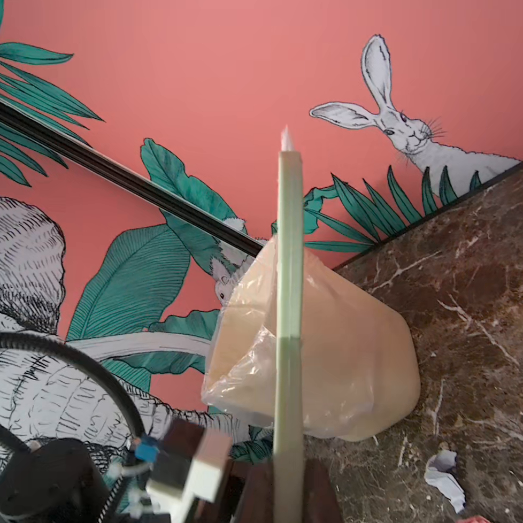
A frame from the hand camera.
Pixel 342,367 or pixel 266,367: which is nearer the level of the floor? Pixel 342,367.
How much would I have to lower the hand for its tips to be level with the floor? About 344 millimetres.
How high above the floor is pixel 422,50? About 210 millimetres.
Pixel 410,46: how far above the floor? About 226 millimetres.
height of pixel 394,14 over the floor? About 268 millimetres.
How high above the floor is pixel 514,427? About 0 millimetres.
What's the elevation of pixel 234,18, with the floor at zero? About 450 millimetres.
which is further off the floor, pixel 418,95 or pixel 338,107 Pixel 338,107.
